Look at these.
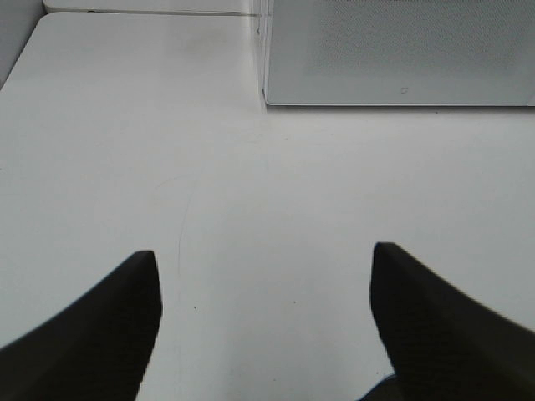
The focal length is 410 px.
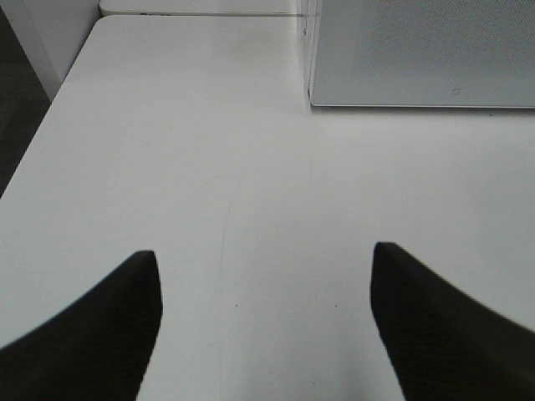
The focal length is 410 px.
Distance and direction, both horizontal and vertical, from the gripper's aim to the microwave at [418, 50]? Right: 17.2 centimeters; up: 4.6 centimeters
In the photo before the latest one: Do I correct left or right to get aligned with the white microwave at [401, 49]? Right
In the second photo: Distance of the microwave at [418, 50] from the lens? 45.5 centimeters
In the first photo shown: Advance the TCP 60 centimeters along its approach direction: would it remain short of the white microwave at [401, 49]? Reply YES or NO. NO
